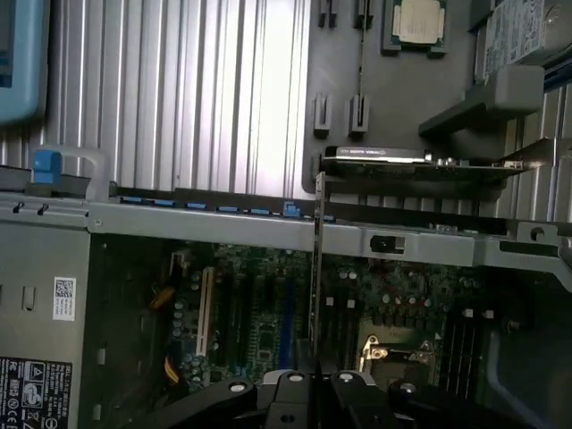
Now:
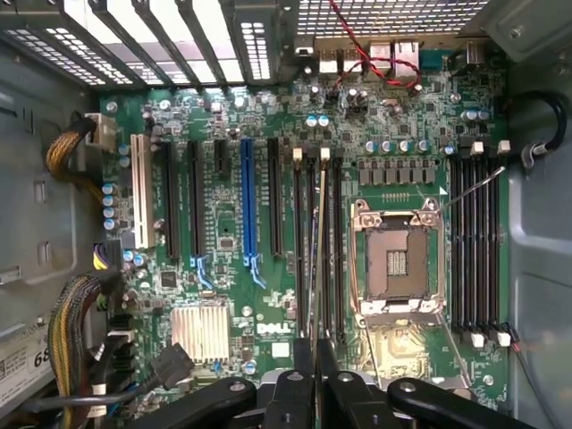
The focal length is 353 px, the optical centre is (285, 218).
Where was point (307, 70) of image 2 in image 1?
hidden
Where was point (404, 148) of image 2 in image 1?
[412, 302]
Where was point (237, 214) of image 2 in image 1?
[275, 334]
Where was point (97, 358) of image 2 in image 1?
out of view
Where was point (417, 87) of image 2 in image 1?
hidden
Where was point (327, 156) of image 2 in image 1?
[352, 307]
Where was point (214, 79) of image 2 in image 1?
hidden
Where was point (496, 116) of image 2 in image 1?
[486, 287]
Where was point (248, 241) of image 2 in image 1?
[282, 356]
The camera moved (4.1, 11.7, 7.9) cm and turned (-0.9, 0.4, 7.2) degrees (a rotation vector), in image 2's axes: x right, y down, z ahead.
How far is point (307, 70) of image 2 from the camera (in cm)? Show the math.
Match in image 1: hidden, so can't triangulate
Depth ~ 26.4 cm
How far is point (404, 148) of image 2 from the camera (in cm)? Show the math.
Match in image 1: (412, 302)
Lens distortion: small
Without the rotation = (412, 302) rotated by (0.9, -0.4, -7.2) degrees = (418, 280)
Shift in y = 280 - 148 = 132 px
Pixels from centre = 280 - 218 = 62 px
Depth = (focal length * move down - pixels from centre * move ahead) / shift = (353 * 11.7 - 62 * 7.9) / 132 = (4130.1 - 489.8) / 132 = 3640.3 / 132 = 27.6 cm
